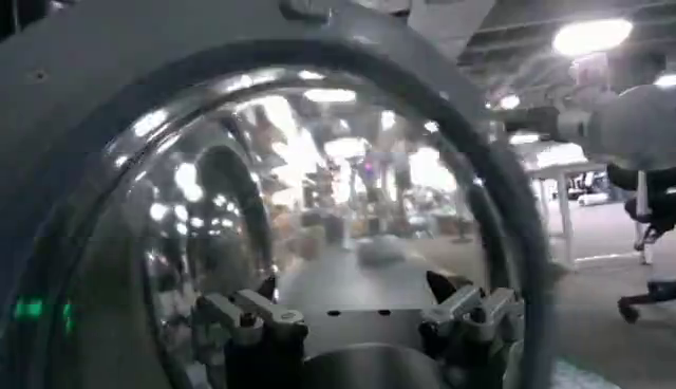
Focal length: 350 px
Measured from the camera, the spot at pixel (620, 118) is 0.42 meters away.
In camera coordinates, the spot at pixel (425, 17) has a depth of 5.04 meters.
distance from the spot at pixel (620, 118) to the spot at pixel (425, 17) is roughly 5.35 meters
